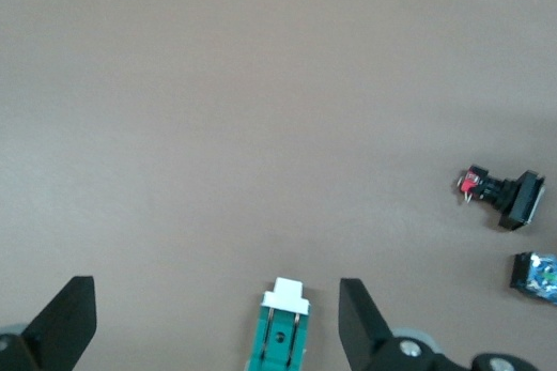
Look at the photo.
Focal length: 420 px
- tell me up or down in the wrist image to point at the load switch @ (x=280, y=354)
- down
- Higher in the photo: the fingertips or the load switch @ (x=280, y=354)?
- the fingertips
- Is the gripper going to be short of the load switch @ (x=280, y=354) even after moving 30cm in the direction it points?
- no
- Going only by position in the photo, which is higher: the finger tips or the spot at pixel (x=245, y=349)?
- the finger tips
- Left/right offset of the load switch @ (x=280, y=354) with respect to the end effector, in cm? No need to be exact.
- right: 4cm
